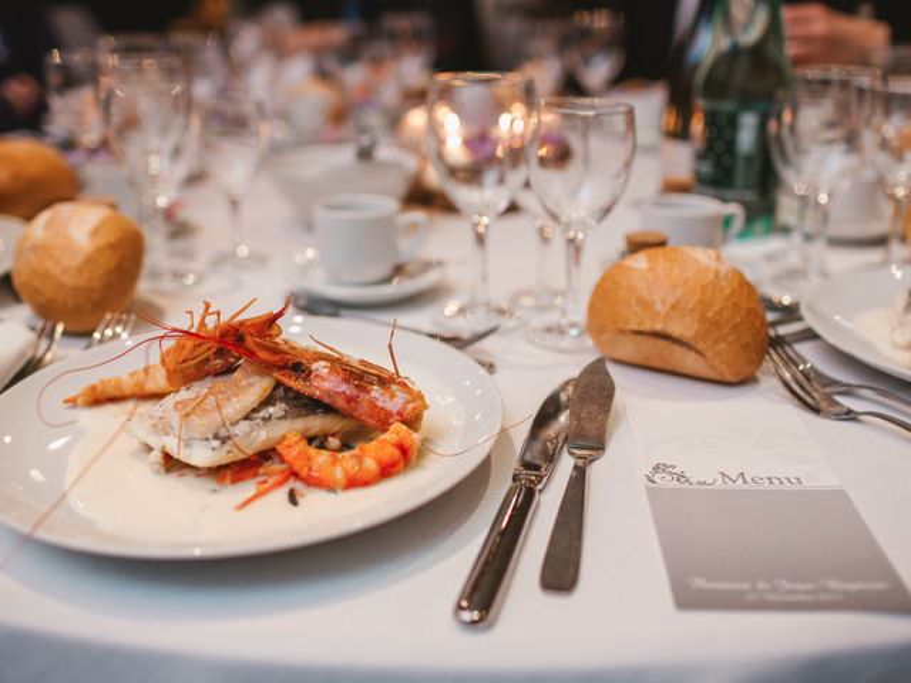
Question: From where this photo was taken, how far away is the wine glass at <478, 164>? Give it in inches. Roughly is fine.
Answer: 36 inches

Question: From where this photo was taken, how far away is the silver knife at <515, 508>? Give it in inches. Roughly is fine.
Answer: 25 inches

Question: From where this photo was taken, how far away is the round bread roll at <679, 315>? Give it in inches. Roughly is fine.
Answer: 31 inches

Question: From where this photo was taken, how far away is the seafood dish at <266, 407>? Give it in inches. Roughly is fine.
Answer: 27 inches

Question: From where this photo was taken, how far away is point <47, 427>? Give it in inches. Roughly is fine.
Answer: 28 inches

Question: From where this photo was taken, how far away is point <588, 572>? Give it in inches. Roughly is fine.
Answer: 24 inches

